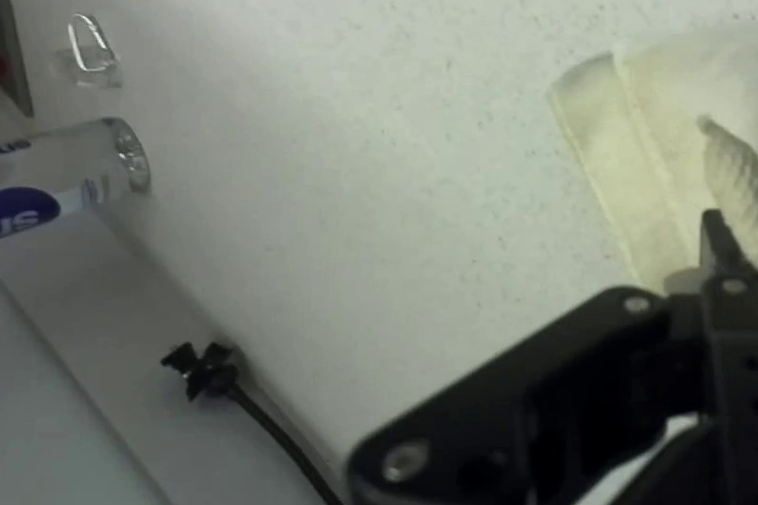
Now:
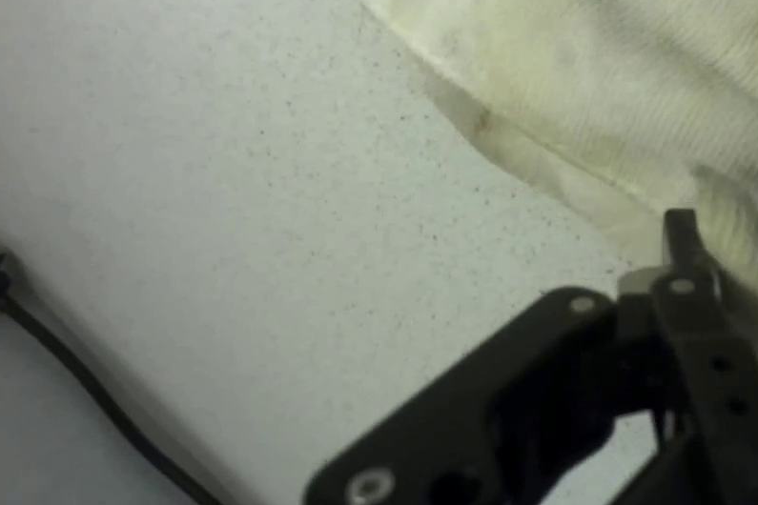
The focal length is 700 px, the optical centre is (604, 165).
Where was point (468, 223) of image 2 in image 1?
hidden
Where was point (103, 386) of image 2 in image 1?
[314, 467]
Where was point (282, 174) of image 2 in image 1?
[492, 298]
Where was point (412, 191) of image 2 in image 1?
hidden
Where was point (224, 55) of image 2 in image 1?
[443, 199]
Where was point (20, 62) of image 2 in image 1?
[261, 197]
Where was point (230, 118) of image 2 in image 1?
[446, 250]
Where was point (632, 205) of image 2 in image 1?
out of view
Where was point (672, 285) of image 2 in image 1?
on the gripper
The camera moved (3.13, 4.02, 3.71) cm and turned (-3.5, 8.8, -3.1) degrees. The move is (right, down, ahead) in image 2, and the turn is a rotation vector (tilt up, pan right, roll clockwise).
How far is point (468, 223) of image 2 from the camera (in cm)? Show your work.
Same point in image 1: hidden, so can't triangulate
Estimated depth: about 28.5 cm
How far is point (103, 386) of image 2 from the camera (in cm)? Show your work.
Same point in image 1: (314, 467)
Lens distortion: small
Without the rotation = (314, 467) rotated by (3.5, -8.8, 3.1) degrees = (171, 420)
Disparity in x = 171 - 103 = 68 px
Pixels from centre = 171 - 604 = -433 px
Depth = (focal length * move right - pixels from centre * move ahead) / disparity = (700 * 3.13 - (-433) * 3.71) / 68 = (2191 - (-1606.43)) / 68 = 3797.43 / 68 = 55.8 cm
